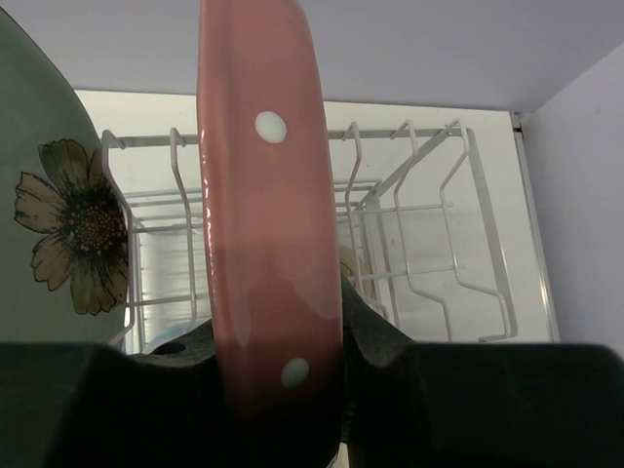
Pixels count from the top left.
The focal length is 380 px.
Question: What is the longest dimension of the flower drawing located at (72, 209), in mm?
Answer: 95 millimetres

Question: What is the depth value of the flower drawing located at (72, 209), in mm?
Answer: 210 millimetres

